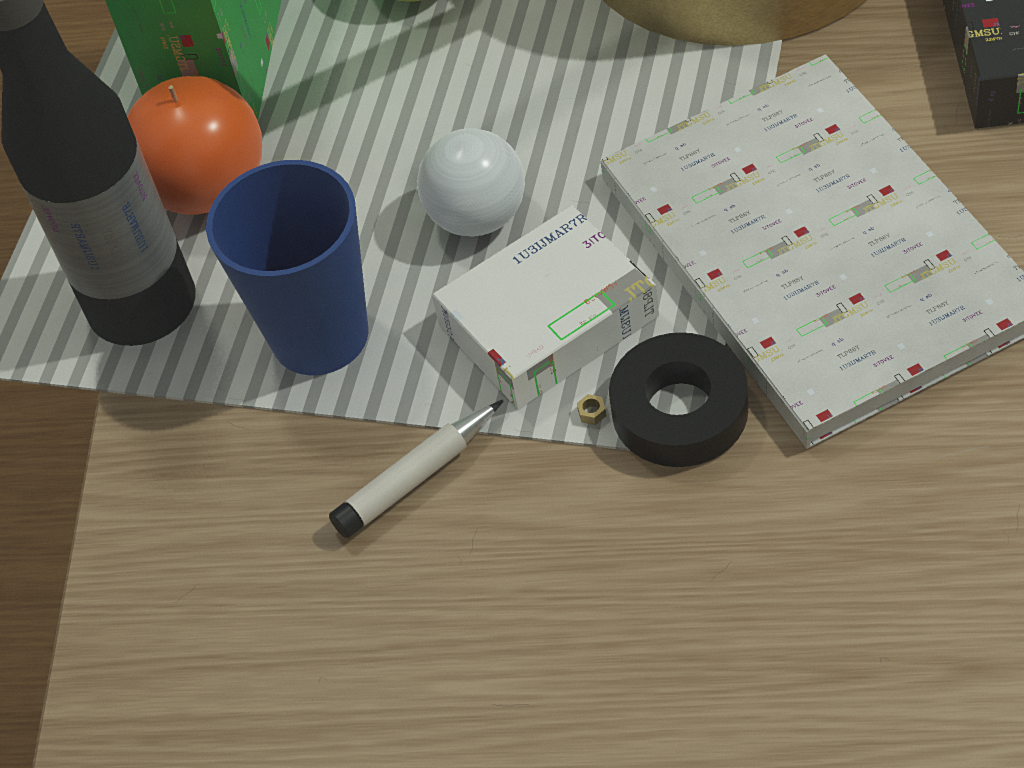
How far back from the lens is the marker at 408,472? Reply in plain English. Answer: It's about 94 centimeters away.
How far are the ball at 470,182 and the box at 546,305 from each other? Reply in plain English. Answer: approx 8 centimeters
Need depth of the surface at 890,63 from the camera. Reply in plain English. Answer: 108 centimeters from the camera.
Which one's further back, the surface at 90,60 or the ball at 470,182? Reply in plain English. Answer: That would be the surface at 90,60.
